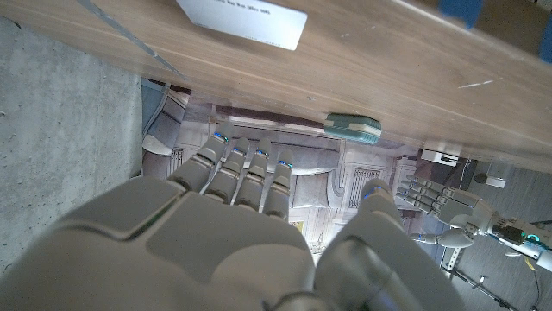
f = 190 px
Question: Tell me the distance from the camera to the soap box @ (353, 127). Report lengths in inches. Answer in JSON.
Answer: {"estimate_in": 16.8}

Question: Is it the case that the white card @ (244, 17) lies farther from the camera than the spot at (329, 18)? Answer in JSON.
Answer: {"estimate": true}

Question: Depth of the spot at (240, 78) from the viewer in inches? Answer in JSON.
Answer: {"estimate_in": 12.9}

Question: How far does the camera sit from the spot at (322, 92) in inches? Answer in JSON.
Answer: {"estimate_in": 11.5}

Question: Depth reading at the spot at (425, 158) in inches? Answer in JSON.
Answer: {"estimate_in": 40.3}

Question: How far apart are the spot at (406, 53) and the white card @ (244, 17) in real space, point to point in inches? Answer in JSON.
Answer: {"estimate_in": 4.4}

